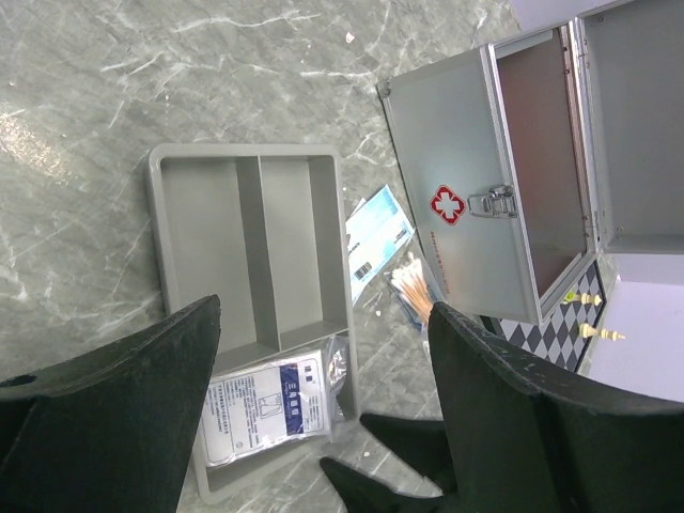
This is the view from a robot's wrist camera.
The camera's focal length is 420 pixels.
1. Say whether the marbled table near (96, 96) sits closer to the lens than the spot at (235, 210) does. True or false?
True
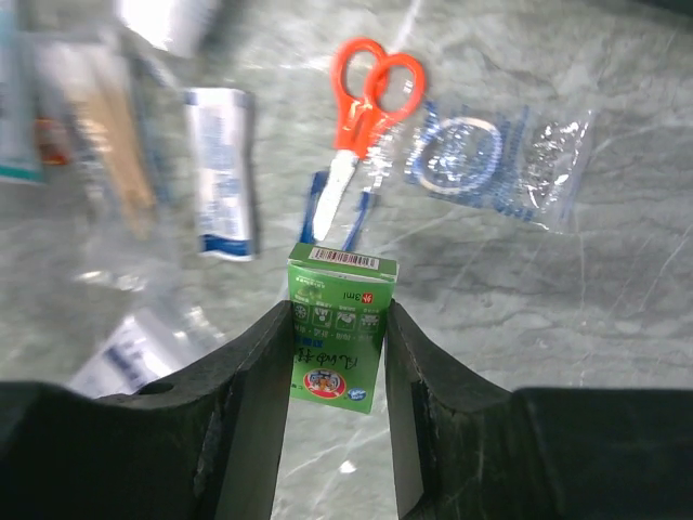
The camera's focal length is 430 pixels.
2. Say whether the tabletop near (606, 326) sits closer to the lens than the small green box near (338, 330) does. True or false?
False
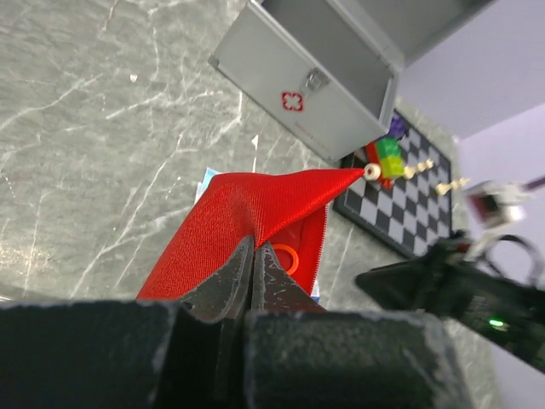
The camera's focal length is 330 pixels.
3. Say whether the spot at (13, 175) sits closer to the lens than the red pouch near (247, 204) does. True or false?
False
